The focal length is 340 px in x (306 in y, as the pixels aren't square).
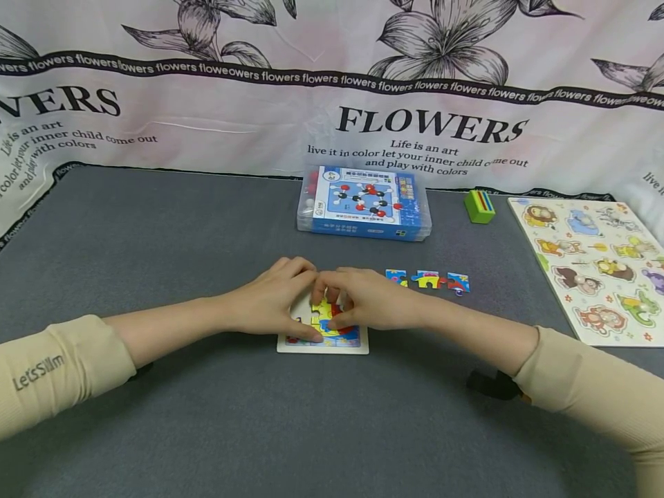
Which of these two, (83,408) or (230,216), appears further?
(230,216)

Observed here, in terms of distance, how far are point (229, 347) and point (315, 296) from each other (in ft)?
0.39

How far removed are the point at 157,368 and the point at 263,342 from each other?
0.12 metres

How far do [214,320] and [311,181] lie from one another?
0.30m

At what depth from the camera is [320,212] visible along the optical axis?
498 mm

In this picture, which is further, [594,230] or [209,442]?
[594,230]

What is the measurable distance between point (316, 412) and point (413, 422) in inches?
4.10

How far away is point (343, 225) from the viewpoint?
50.3 centimetres

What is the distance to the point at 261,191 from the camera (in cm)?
57.6

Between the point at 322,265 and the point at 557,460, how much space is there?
0.35 meters

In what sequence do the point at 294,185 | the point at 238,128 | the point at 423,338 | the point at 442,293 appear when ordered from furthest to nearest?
the point at 294,185 > the point at 238,128 > the point at 442,293 > the point at 423,338

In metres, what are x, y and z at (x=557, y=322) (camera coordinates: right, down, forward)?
(0.301, 0.109, 0.452)

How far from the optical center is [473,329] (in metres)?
0.32

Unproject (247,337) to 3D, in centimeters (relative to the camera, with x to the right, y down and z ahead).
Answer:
(-10.1, 11.7, 39.9)

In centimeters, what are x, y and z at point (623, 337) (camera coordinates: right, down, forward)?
(38.2, 12.8, 44.2)

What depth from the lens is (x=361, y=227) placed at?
0.51m

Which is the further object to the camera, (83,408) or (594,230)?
(594,230)

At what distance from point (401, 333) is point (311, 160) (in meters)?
0.34

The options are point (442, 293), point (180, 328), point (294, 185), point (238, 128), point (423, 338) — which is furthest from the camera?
point (294, 185)

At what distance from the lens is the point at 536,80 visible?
0.47 metres

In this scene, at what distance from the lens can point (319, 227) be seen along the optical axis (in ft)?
1.66

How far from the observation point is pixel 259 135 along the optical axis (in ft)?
1.76

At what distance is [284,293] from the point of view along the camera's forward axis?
15.08 inches
